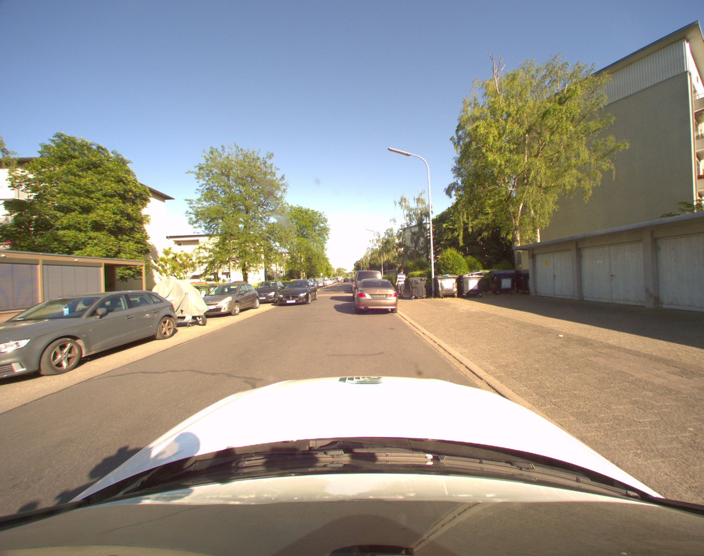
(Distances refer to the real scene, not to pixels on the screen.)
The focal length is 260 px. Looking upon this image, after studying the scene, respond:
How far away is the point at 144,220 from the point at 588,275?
113ft

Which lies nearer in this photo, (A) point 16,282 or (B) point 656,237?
(B) point 656,237

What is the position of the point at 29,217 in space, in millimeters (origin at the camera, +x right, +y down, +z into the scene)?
(-22670, -4054, 18227)

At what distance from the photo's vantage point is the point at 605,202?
20.7 m

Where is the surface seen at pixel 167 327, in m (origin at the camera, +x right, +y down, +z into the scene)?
(-5.35, 1.43, 7.44)

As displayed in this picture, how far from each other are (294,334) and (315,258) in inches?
2494

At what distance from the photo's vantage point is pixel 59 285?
45.0ft

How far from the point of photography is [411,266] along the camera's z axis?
96.0ft

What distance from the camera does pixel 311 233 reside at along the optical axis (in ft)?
233

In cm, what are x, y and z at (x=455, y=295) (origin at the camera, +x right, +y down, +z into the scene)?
(574, 108, 1536)

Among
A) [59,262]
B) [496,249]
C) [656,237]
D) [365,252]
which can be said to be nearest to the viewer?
[656,237]

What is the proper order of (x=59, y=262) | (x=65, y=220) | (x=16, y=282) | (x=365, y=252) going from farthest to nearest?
(x=365, y=252), (x=65, y=220), (x=59, y=262), (x=16, y=282)

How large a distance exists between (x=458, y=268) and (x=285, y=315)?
10.4m

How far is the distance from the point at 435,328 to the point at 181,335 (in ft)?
24.4

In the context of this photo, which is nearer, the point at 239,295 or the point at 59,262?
the point at 239,295

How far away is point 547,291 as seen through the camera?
1362 centimetres

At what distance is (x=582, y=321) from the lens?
23.3ft

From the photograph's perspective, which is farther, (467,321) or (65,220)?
(65,220)

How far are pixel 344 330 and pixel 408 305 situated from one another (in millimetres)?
6595

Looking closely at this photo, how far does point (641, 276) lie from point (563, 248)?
135 inches

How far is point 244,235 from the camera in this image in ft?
95.6

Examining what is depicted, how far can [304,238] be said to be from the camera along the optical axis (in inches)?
2778

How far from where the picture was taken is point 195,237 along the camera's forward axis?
63.5 meters
